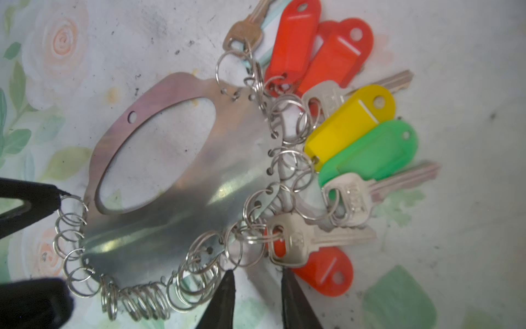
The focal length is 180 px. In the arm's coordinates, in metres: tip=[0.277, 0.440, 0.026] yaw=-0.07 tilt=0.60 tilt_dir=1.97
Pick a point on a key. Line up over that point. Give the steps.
Key: at (305, 238)
Going straight down, the gripper lands at: (261, 269)
Gap right in the picture ≈ 0.025 m
Gap up in the picture ≈ 0.019 m
Picture right, in the arm's axes = (cos(yaw), sin(yaw)) = (cos(-0.07), sin(-0.07)) = (0.998, -0.070)
Picture up, in the arm's axes = (-sin(yaw), cos(yaw)) = (0.070, 0.998)
Move = gap right · picture right + gap up · picture up = 0.025 · (0.998, -0.070) + 0.019 · (0.070, 0.998) = (0.026, 0.017) m
Goal = tip + move = (0.277, 0.440) + (0.026, 0.017) = (0.303, 0.457) m
Distance to move = √(0.026² + 0.017²) = 0.031 m
Already lined up (within 0.02 m)? 0.031 ≥ 0.02, so no
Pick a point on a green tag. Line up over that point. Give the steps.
Green tag: at (380, 153)
Going straight down, the gripper lands at: (261, 269)
Gap right in the picture ≈ 0.061 m
Gap up in the picture ≈ 0.058 m
Picture right, in the arm's axes = (cos(yaw), sin(yaw)) = (cos(-0.07), sin(-0.07)) = (0.998, -0.070)
Picture up, in the arm's axes = (-sin(yaw), cos(yaw)) = (0.070, 0.998)
Move = gap right · picture right + gap up · picture up = 0.061 · (0.998, -0.070) + 0.058 · (0.070, 0.998) = (0.065, 0.054) m
Goal = tip + move = (0.277, 0.440) + (0.065, 0.054) = (0.342, 0.494) m
Distance to move = √(0.065² + 0.054²) = 0.085 m
Already lined up (within 0.02 m)? 0.085 ≥ 0.02, so no
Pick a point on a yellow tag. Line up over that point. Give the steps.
Yellow tag: at (359, 115)
Going straight down, the gripper lands at: (261, 269)
Gap right in the picture ≈ 0.051 m
Gap up in the picture ≈ 0.076 m
Picture right, in the arm's axes = (cos(yaw), sin(yaw)) = (cos(-0.07), sin(-0.07)) = (0.998, -0.070)
Picture up, in the arm's axes = (-sin(yaw), cos(yaw)) = (0.070, 0.998)
Move = gap right · picture right + gap up · picture up = 0.051 · (0.998, -0.070) + 0.076 · (0.070, 0.998) = (0.056, 0.072) m
Goal = tip + move = (0.277, 0.440) + (0.056, 0.072) = (0.333, 0.512) m
Distance to move = √(0.056² + 0.072²) = 0.091 m
Already lined up (within 0.02 m)? 0.091 ≥ 0.02, so no
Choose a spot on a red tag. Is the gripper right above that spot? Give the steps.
Red tag: at (300, 16)
Going straight down, the gripper lands at: (261, 269)
Gap right in the picture ≈ 0.025 m
Gap up in the picture ≈ 0.129 m
Picture right, in the arm's axes = (cos(yaw), sin(yaw)) = (cos(-0.07), sin(-0.07)) = (0.998, -0.070)
Picture up, in the arm's axes = (-sin(yaw), cos(yaw)) = (0.070, 0.998)
Move = gap right · picture right + gap up · picture up = 0.025 · (0.998, -0.070) + 0.129 · (0.070, 0.998) = (0.034, 0.127) m
Goal = tip + move = (0.277, 0.440) + (0.034, 0.127) = (0.311, 0.567) m
Distance to move = √(0.034² + 0.127²) = 0.131 m
Lined up (within 0.02 m)? 0.131 ≥ 0.02, so no
